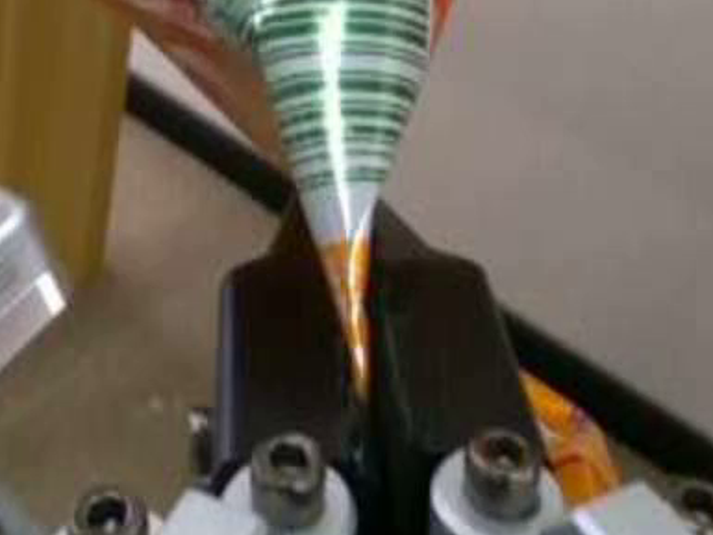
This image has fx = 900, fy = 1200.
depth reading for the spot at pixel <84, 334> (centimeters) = 78
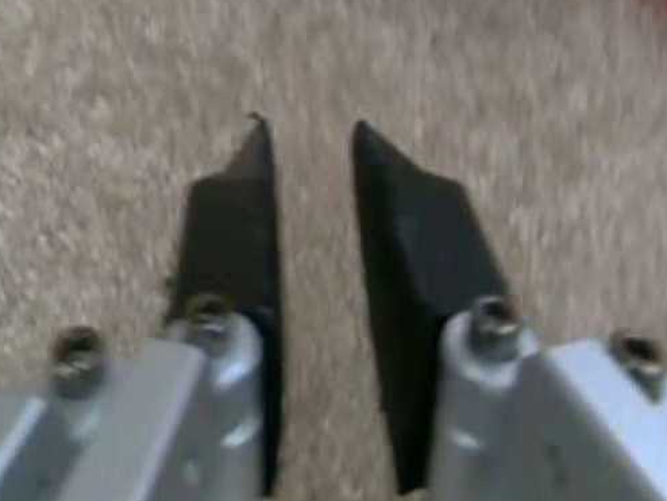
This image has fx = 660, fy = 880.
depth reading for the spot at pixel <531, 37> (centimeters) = 21
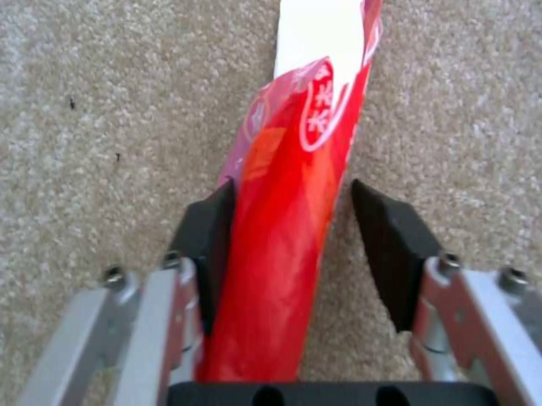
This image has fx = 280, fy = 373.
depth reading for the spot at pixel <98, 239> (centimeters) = 13
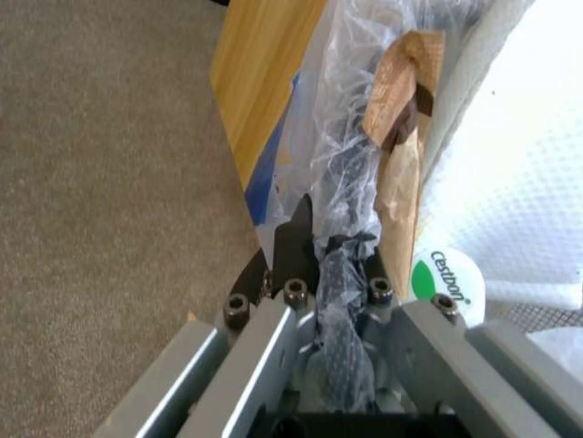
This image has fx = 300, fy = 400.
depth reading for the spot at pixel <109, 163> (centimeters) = 48
